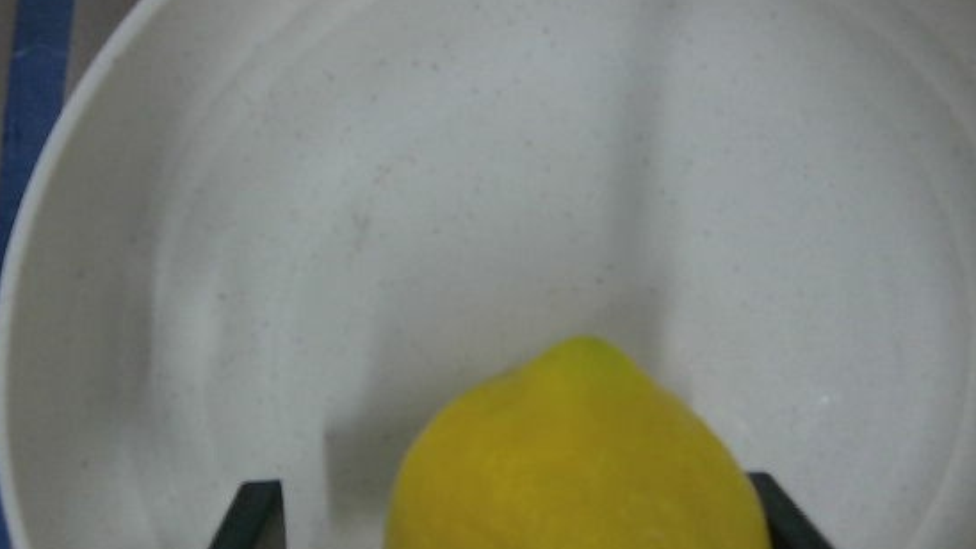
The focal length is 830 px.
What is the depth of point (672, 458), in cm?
11.5
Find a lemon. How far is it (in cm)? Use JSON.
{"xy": [579, 492], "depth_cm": 11.1}
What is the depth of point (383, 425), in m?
0.157
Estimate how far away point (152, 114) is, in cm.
13.3
